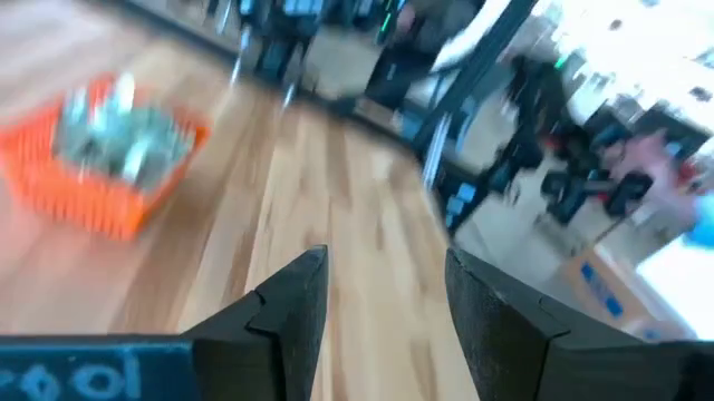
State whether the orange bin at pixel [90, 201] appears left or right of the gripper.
left
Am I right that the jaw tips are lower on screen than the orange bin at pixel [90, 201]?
yes
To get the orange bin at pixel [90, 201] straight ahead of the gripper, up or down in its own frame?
down
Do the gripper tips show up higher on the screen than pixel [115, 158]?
no
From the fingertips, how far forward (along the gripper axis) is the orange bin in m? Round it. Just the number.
0.16
